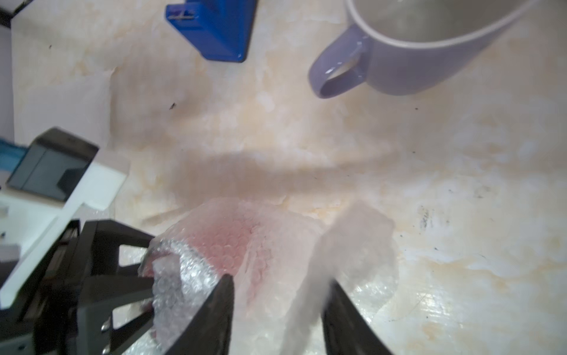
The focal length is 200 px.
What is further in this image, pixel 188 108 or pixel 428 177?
pixel 188 108

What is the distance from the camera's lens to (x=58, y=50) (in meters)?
0.398

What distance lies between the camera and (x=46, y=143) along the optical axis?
0.368 ft

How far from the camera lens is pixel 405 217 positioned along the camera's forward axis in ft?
0.565

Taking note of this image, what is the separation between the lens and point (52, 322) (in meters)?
0.124

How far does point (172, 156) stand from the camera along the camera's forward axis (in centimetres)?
27.7

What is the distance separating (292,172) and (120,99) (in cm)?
31.1

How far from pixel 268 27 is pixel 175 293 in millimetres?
255

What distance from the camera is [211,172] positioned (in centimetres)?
25.2

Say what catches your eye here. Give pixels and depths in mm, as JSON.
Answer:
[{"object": "lavender mug", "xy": [430, 61], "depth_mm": 106}, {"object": "blue tape dispenser", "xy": [215, 30], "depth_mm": 189}]

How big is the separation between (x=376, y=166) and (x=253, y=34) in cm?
19.1

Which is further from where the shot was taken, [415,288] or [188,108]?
[188,108]

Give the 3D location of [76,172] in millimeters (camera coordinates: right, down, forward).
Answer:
(-121, 0, 120)

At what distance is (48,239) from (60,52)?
48.0cm

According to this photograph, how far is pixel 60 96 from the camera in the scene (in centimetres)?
38.8

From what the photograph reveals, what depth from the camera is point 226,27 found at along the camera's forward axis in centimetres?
19.8

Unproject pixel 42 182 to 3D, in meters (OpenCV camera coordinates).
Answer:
(-0.134, 0.006, 0.113)

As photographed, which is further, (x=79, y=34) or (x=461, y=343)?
(x=79, y=34)
